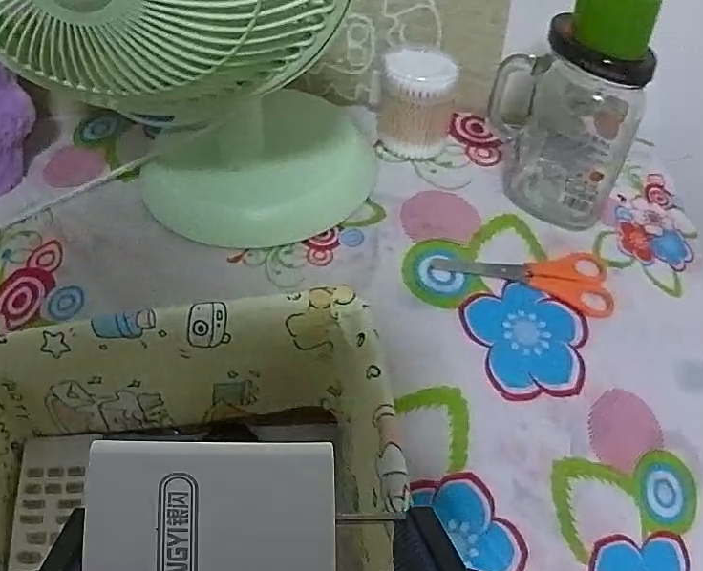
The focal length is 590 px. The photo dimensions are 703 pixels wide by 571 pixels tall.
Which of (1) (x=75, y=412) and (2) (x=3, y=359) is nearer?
(2) (x=3, y=359)

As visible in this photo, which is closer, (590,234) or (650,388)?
(650,388)

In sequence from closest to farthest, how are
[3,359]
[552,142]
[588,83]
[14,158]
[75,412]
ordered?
[3,359], [75,412], [588,83], [552,142], [14,158]

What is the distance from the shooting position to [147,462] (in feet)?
0.315

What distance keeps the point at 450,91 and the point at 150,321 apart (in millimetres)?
285

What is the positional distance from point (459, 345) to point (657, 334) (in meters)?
0.147

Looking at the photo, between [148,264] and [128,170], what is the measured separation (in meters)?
0.106

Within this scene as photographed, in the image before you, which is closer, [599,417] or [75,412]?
[75,412]

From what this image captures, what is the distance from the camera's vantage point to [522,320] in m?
0.362

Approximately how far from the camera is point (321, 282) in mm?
371

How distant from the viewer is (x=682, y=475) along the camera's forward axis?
0.986ft

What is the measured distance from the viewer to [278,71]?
0.900 feet

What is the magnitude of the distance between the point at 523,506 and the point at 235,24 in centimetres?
26.9

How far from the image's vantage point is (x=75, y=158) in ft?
1.470

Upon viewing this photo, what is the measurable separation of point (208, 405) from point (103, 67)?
0.170 m

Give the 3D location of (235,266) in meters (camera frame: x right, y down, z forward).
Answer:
(-0.075, -0.013, 0.378)

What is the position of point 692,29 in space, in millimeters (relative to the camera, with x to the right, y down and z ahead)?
(311, -237, 428)

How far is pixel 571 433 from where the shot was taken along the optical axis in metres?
0.314

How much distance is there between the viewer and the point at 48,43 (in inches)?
9.25

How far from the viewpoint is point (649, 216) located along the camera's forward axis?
439 mm

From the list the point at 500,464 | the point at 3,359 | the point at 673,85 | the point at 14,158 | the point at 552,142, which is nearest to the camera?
the point at 3,359

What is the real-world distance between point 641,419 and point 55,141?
1.648 feet

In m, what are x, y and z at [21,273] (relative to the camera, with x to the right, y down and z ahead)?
(-0.231, -0.014, 0.369)
